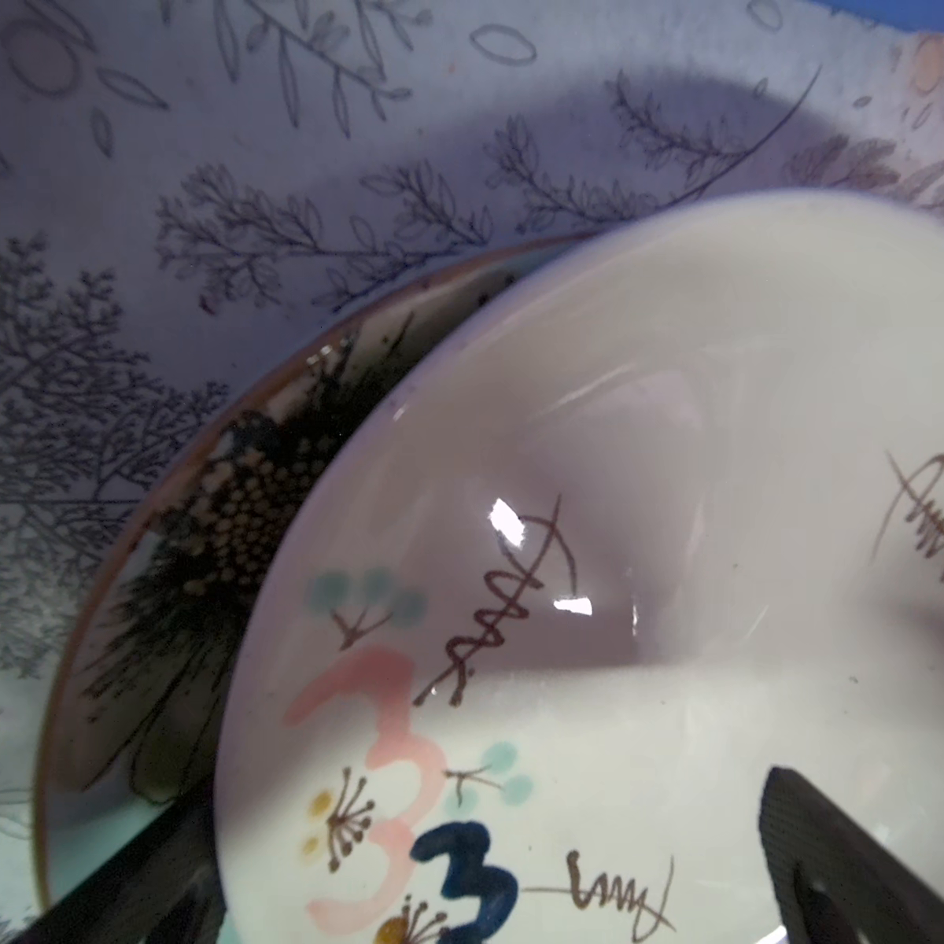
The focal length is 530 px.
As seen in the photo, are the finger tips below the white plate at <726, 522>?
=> Yes.
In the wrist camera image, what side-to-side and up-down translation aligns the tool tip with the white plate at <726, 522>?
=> Right 4.6 centimetres, up 3.4 centimetres.
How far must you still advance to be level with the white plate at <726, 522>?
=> 3.3 centimetres.
